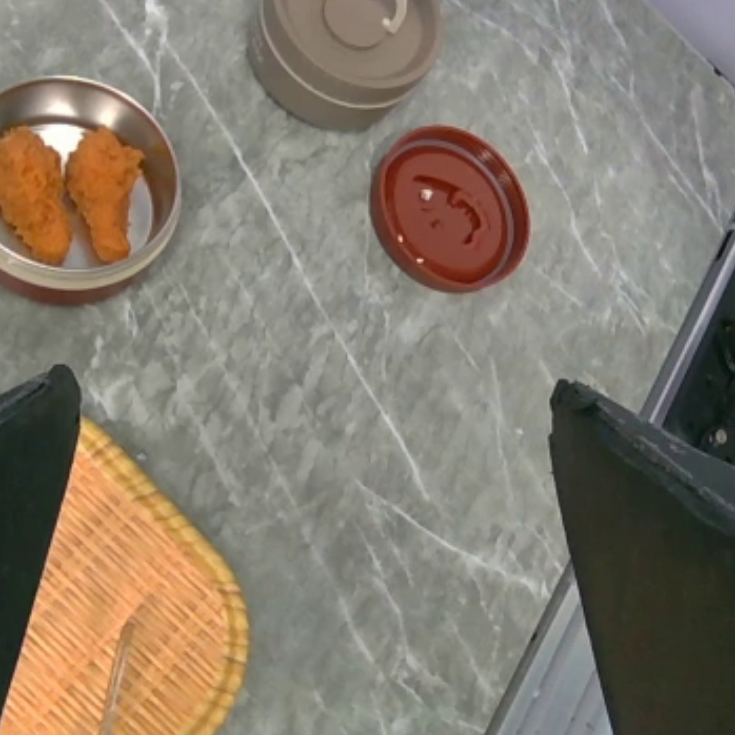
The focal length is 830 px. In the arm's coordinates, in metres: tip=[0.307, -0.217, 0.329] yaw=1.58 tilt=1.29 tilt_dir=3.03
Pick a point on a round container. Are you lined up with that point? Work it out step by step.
Round container: at (60, 104)
Spot straight below the gripper: (100, 538)
Gap right in the image ~ -0.051 m
Gap up in the image ~ 0.218 m
Image right, in the arm's axes = (cos(yaw), sin(yaw)) = (cos(1.58), sin(1.58)) = (-0.009, 1.000)
Image up, in the arm's axes = (-sin(yaw), cos(yaw)) = (-1.000, -0.009)
Move = gap right * image right + gap up * image up = -0.051 * (-0.009, 1.000) + 0.218 * (-1.000, -0.009) = (-0.218, -0.053) m
New position = tip + move = (0.307, -0.217) + (-0.218, -0.053) = (0.089, -0.270) m
Distance to move = sqrt((-0.218)**2 + (-0.053)**2) = 0.224 m
Lined up (within 0.02 m)? 0.224 >= 0.02, so no
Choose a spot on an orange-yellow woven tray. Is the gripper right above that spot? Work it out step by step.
Orange-yellow woven tray: at (125, 550)
Spot straight below the gripper: (100, 538)
Gap right in the image ~ 0.013 m
Gap up in the image ~ -0.005 m
Image right, in the arm's axes = (cos(yaw), sin(yaw)) = (cos(1.58), sin(1.58)) = (-0.009, 1.000)
Image up, in the arm's axes = (-sin(yaw), cos(yaw)) = (-1.000, -0.009)
Move = gap right * image right + gap up * image up = 0.013 * (-0.009, 1.000) + (-0.005) * (-1.000, -0.009) = (0.005, 0.013) m
New position = tip + move = (0.307, -0.217) + (0.005, 0.013) = (0.312, -0.204) m
Distance to move = sqrt(0.005**2 + 0.013**2) = 0.014 m
Lined up (within 0.02 m)? 0.014 < 0.02, so yes
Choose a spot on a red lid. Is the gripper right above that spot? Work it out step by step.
Red lid: at (447, 199)
Spot straight below the gripper: (100, 538)
Gap right in the image ~ 0.206 m
Gap up in the image ~ 0.236 m
Image right, in the arm's axes = (cos(yaw), sin(yaw)) = (cos(1.58), sin(1.58)) = (-0.009, 1.000)
Image up, in the arm's axes = (-sin(yaw), cos(yaw)) = (-1.000, -0.009)
Move = gap right * image right + gap up * image up = 0.206 * (-0.009, 1.000) + 0.236 * (-1.000, -0.009) = (-0.238, 0.204) m
New position = tip + move = (0.307, -0.217) + (-0.238, 0.204) = (0.069, -0.013) m
Distance to move = sqrt((-0.238)**2 + 0.204**2) = 0.313 m
Lined up (within 0.02 m)? 0.313 >= 0.02, so no
